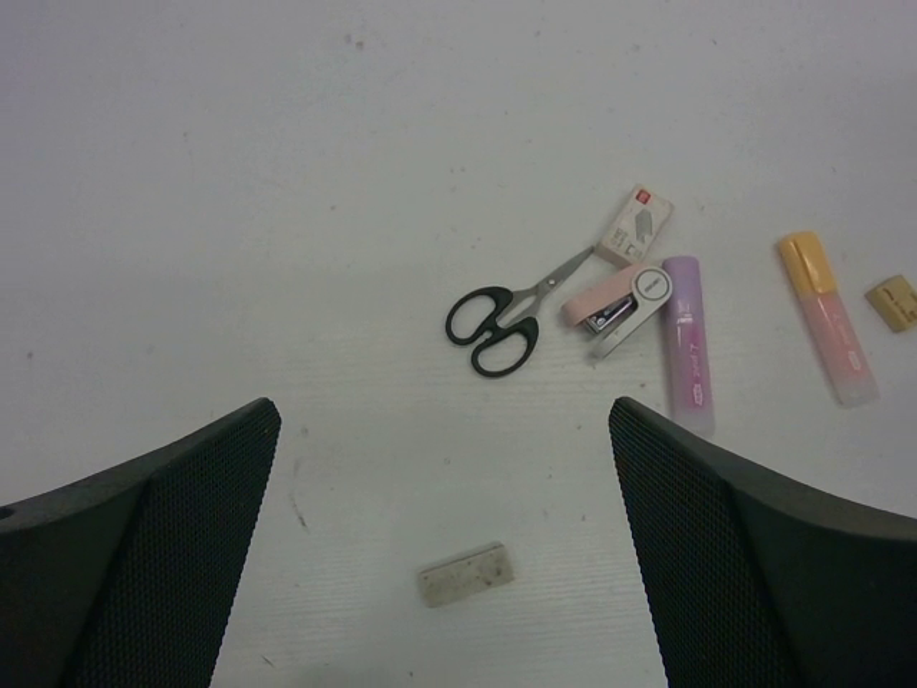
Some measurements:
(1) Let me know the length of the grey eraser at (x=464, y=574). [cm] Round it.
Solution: 6 cm.
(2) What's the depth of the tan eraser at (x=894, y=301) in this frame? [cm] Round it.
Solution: 36 cm.
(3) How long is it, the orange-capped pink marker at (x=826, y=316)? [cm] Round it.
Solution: 12 cm.
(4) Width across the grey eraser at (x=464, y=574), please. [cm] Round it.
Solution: 2 cm.
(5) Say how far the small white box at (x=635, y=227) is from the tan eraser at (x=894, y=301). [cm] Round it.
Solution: 18 cm.
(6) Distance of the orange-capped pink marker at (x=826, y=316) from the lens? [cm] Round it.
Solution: 36 cm.
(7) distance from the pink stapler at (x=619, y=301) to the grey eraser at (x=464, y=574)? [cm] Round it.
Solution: 19 cm.
